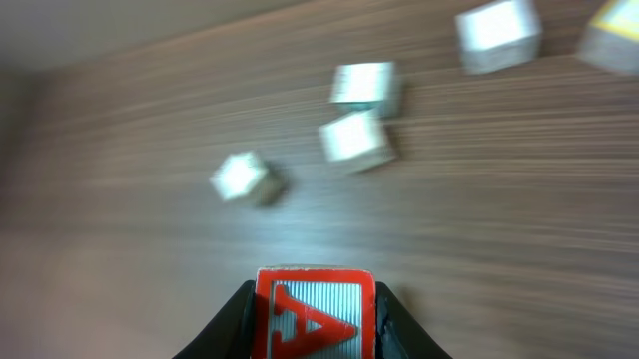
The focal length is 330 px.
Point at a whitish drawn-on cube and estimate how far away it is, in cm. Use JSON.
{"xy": [366, 86], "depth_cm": 22.8}
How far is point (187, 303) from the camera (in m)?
0.28
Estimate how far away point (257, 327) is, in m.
0.08
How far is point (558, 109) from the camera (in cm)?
19.8
